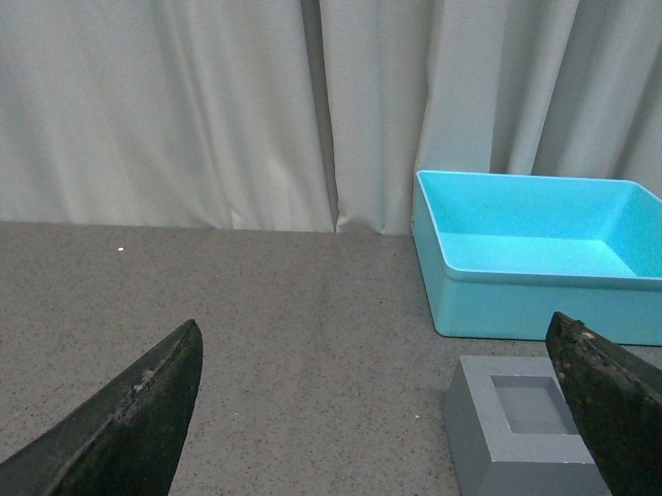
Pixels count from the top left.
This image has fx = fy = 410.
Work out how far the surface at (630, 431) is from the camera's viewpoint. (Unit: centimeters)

7.5

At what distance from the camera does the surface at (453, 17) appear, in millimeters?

466

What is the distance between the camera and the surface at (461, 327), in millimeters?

452

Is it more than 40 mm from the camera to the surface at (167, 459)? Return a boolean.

True

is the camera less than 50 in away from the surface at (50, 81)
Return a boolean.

True

